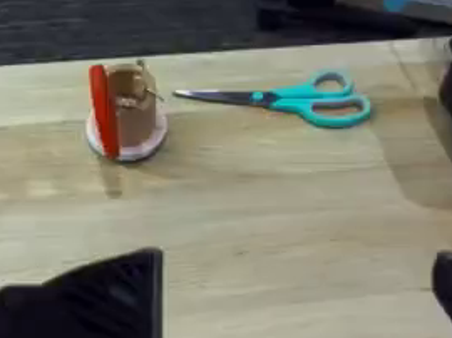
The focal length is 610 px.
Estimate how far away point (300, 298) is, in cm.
53.4
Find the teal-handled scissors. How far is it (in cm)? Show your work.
Location: (333, 107)
Endpoints: (196, 99), (367, 99)
Span in the image = 367 − 196 = 171 px
True span ≈ 18.2 cm
Depth = focal length × true span ÷ span in the image = 610 × 18.2 ÷ 171 = 64.9 cm
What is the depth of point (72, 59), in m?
1.898
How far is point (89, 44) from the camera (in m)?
1.938
